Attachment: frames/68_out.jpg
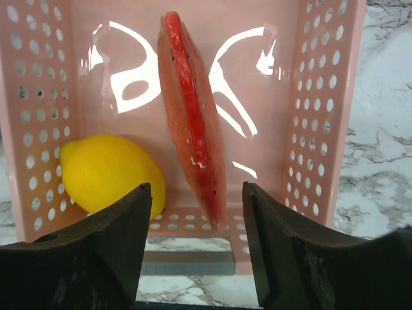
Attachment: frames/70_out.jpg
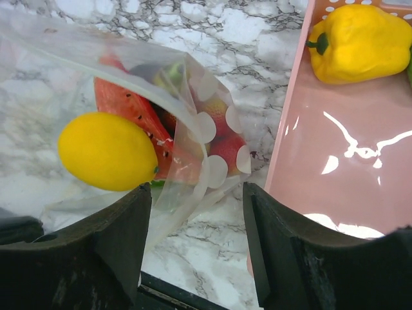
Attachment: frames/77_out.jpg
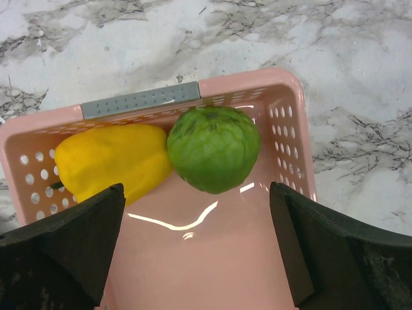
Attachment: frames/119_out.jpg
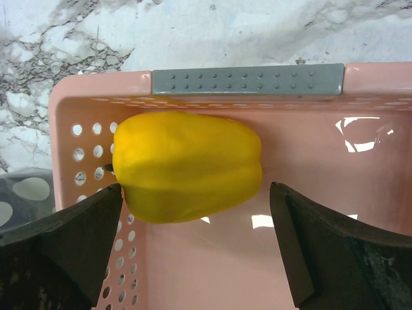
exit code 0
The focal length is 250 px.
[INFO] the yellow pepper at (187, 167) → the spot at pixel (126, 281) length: 13 centimetres
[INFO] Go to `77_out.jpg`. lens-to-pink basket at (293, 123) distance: 17 centimetres
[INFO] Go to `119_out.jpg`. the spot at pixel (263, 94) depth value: 10 centimetres
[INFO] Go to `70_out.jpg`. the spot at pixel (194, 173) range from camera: 21 centimetres
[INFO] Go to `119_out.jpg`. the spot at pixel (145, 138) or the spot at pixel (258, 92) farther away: The spot at pixel (145, 138)
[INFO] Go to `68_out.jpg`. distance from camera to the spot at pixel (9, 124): 15 centimetres
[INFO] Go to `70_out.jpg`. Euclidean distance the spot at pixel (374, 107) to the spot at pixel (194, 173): 23 centimetres
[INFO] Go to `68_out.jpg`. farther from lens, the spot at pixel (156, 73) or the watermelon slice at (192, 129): The spot at pixel (156, 73)
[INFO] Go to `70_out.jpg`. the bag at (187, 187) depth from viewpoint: 21 centimetres
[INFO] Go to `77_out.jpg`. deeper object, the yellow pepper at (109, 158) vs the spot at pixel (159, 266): The spot at pixel (159, 266)
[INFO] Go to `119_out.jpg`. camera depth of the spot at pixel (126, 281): 20 centimetres
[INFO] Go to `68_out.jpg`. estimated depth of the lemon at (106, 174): 18 centimetres
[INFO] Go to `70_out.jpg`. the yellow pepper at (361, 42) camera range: 23 centimetres
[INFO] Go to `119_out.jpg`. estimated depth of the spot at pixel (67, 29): 22 centimetres
